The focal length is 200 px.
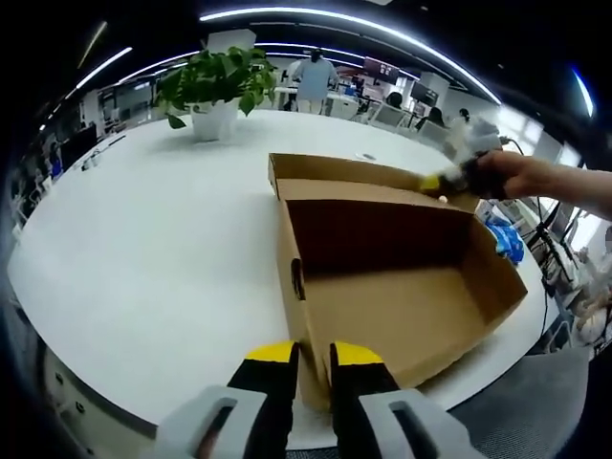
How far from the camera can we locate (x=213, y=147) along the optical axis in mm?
440

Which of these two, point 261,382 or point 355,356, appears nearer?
point 261,382

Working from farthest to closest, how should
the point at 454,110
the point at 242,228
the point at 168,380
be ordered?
the point at 454,110 > the point at 242,228 > the point at 168,380

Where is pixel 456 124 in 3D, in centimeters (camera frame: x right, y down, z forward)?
(234.3, -204.9, 222.7)

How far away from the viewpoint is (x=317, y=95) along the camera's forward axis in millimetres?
2078

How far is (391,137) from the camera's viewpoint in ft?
2.798

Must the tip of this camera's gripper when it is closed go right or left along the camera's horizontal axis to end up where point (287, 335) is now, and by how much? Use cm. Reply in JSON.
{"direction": "left", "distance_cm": 2.3}

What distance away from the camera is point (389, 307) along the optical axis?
0.201 metres

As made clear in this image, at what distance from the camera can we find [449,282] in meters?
0.239

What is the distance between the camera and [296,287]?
114 mm

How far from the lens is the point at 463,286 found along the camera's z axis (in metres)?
0.238

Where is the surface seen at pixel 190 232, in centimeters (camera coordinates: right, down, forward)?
(-16.9, -2.2, 23.8)

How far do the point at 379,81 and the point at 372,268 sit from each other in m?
3.400

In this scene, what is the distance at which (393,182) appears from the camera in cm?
32.9

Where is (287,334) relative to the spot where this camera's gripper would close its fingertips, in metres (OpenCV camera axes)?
(-0.023, 0.030, 0.053)

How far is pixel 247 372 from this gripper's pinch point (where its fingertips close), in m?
0.060

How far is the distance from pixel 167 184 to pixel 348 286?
38.1 cm

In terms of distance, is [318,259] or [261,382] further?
[318,259]

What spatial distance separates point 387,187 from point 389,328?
233 mm

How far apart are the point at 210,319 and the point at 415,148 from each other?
104.3 cm

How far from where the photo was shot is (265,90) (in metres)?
0.441

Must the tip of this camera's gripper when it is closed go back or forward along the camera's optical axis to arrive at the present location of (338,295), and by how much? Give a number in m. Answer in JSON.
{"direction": "forward", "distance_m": 0.078}

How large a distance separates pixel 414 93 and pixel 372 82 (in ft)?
2.328

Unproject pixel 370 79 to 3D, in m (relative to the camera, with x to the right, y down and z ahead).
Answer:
(0.870, -2.630, 2.220)

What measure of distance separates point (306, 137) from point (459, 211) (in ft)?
1.695

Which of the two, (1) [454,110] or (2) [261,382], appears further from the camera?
(1) [454,110]

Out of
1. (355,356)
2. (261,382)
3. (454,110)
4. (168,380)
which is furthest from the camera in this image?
(454,110)
